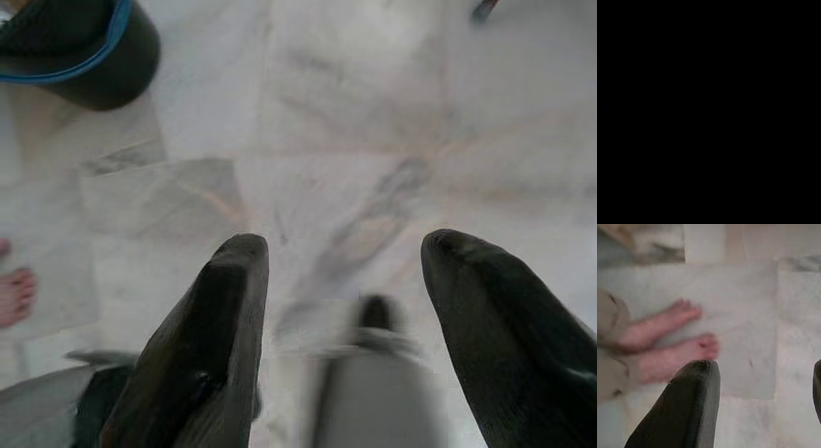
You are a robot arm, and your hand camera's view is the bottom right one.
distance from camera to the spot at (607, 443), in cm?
82.7 cm
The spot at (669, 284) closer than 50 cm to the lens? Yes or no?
no
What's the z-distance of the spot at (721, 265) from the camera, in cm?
76.6 cm
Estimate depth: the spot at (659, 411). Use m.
0.069 m
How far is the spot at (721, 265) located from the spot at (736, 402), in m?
0.339 m
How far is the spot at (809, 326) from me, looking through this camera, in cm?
65.0 cm
